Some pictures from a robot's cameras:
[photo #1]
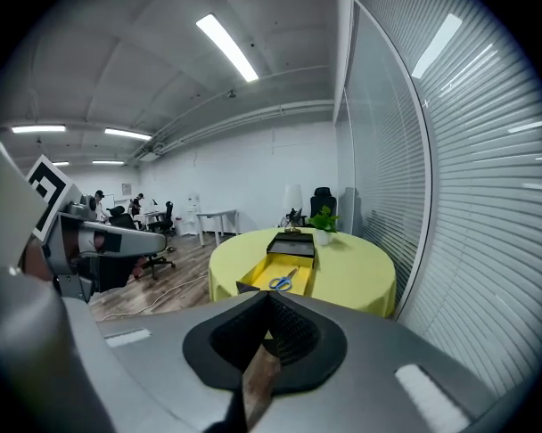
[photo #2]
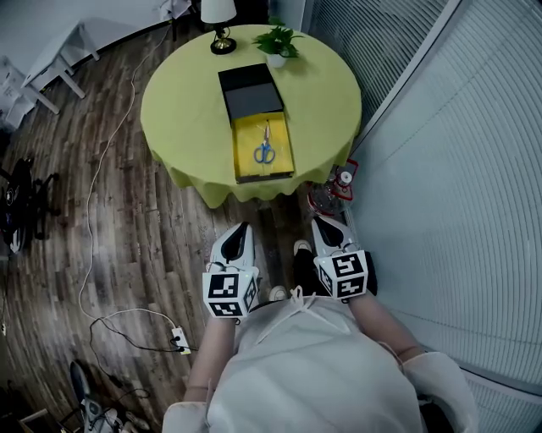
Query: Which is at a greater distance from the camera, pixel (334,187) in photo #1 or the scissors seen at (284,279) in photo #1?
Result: pixel (334,187) in photo #1
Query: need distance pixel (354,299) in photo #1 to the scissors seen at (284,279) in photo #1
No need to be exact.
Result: 0.23 metres
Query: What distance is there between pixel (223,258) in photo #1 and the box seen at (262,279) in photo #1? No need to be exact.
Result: 0.28 metres
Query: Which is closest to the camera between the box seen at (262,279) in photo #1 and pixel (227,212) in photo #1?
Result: the box seen at (262,279) in photo #1
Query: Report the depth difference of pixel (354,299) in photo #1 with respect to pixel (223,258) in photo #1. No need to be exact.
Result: -0.31 metres
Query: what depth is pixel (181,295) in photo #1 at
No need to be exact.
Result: 1.25 metres
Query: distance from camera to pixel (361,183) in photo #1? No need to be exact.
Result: 1.14 metres
